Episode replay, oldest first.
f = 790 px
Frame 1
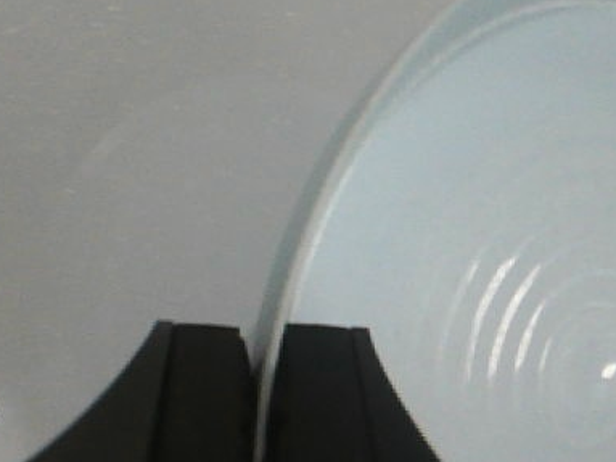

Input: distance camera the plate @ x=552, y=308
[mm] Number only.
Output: 160
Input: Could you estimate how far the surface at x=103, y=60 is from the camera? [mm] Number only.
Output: 204
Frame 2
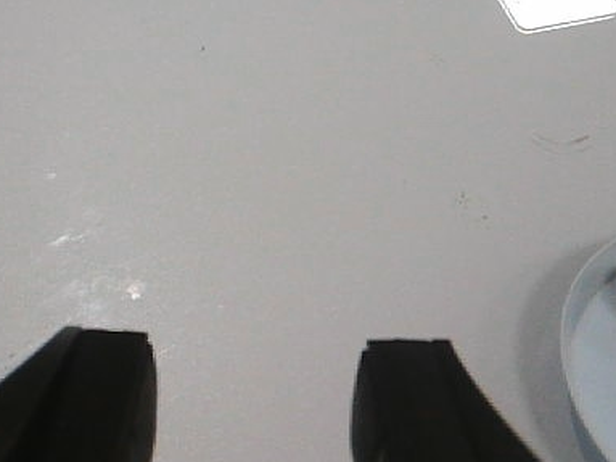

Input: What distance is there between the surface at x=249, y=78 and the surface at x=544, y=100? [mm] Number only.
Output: 200
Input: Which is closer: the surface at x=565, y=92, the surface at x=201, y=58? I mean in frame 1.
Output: surface at x=565, y=92
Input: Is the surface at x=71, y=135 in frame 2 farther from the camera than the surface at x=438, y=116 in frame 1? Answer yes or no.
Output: yes
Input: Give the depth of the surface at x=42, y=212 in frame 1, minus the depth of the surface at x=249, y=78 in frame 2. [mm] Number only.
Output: -348
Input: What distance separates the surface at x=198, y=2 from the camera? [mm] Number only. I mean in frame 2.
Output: 593
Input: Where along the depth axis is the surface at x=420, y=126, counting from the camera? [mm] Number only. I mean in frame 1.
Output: 145
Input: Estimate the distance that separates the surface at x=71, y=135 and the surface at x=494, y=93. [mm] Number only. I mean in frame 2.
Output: 285
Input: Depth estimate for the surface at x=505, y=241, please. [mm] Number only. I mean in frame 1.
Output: 155
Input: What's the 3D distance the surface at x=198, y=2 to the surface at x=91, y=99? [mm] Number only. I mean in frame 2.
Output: 123
